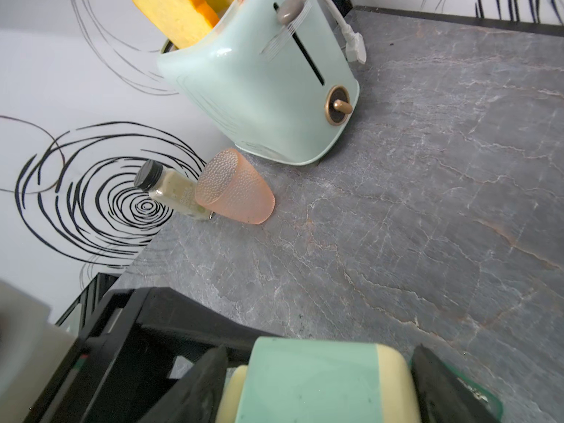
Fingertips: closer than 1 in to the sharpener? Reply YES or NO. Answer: YES
